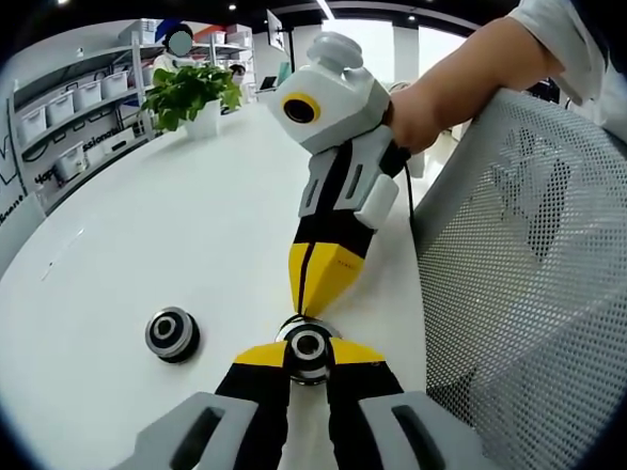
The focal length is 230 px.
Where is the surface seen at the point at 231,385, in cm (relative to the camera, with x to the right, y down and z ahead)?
(-2.9, 5.2, 6.3)

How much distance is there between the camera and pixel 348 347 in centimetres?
9.9

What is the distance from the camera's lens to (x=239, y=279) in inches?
7.33

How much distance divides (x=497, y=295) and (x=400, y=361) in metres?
0.093

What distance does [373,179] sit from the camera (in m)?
0.126

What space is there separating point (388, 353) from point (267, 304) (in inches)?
3.75

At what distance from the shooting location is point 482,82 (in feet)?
0.454

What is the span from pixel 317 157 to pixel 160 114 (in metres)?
0.721

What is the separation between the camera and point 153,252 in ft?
0.714

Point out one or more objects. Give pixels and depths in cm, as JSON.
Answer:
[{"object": "small metal wheel", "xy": [307, 347], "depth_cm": 12.7}]

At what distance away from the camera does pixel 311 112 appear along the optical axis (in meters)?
0.138

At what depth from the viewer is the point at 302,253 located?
0.489 ft

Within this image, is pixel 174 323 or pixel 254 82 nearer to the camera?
pixel 174 323

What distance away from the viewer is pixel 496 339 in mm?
114

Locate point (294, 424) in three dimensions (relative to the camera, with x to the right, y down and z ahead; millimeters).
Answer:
(-12, 109, 96)

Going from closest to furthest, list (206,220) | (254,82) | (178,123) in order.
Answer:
1. (206,220)
2. (178,123)
3. (254,82)

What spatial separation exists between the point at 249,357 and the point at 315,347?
0.167 ft

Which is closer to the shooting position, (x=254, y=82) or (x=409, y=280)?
(x=409, y=280)
